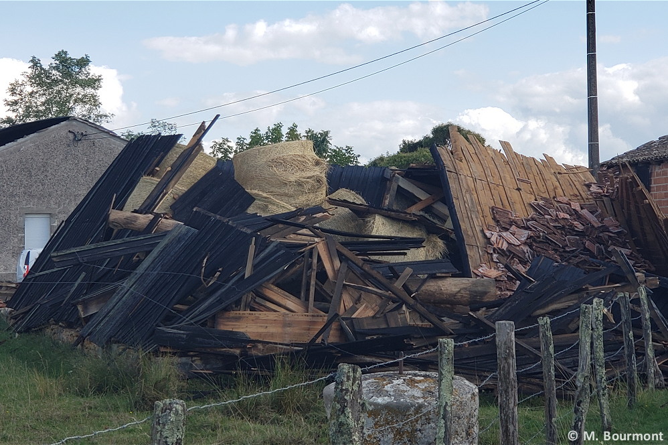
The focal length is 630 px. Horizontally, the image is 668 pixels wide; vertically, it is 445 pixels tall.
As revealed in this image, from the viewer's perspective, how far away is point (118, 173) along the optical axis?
1392 centimetres

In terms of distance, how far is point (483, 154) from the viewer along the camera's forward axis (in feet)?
46.8

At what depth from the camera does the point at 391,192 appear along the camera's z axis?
13930mm

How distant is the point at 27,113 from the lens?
3938cm

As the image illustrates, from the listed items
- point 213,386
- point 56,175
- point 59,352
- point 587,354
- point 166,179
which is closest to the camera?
point 587,354

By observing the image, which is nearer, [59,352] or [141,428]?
[141,428]

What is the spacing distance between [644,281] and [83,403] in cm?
793

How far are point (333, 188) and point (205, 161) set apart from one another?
3.09 m

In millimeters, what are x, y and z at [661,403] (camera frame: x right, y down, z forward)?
(3640, 2004, 7035)

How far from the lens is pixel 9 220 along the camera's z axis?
23.8 meters

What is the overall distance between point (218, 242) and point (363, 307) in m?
2.32

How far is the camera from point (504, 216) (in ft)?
41.8

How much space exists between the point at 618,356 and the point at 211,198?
26.2 ft

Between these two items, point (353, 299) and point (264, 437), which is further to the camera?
point (353, 299)

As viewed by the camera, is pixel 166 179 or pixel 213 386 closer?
pixel 213 386

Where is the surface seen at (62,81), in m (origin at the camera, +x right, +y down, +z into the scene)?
(-17.17, -8.91, 40.06)

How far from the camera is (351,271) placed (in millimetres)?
8891

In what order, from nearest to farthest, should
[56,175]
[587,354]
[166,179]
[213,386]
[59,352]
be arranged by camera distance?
1. [587,354]
2. [213,386]
3. [59,352]
4. [166,179]
5. [56,175]

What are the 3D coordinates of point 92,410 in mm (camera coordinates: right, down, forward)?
(-2615, 2029, 6844)

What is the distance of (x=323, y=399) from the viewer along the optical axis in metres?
6.30

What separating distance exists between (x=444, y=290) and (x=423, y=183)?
5.29 m

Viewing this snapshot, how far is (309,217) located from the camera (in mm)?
10547

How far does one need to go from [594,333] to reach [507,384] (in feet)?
6.10
